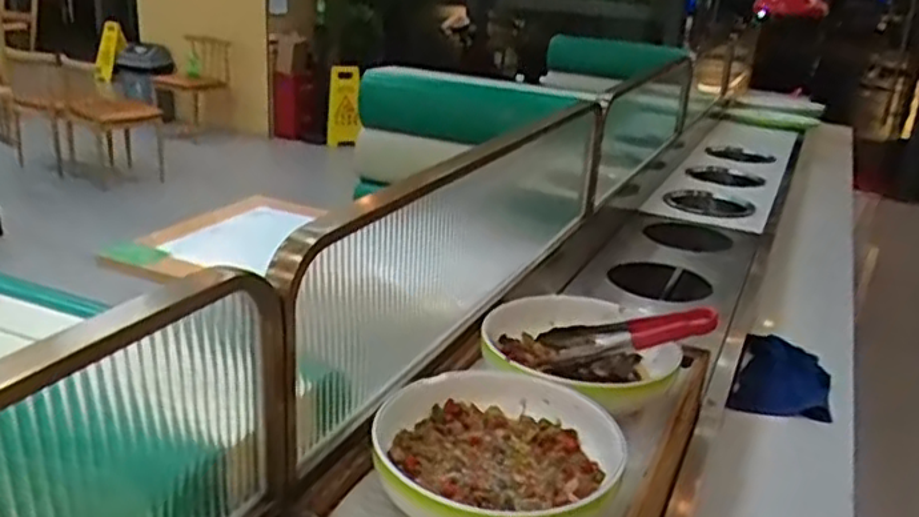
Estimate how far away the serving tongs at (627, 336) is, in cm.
102.8
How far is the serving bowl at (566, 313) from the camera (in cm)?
101.1
